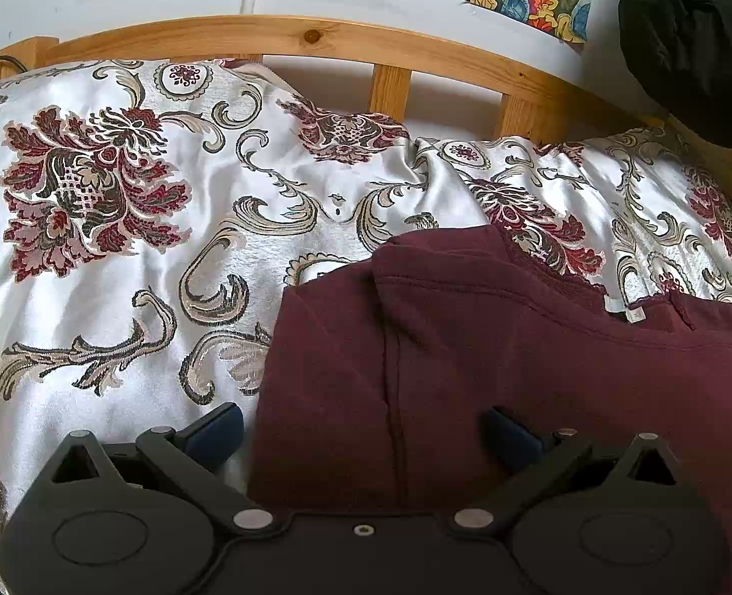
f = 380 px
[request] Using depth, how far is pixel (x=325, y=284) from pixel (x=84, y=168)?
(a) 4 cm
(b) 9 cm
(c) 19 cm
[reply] c
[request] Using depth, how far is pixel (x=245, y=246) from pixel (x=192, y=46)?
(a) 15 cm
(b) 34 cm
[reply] b
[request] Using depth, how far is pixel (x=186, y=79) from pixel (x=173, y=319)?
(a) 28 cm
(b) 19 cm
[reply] a
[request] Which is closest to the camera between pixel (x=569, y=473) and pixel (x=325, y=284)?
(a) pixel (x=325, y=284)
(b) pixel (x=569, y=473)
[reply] b
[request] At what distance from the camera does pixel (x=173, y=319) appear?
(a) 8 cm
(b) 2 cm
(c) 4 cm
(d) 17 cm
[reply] d
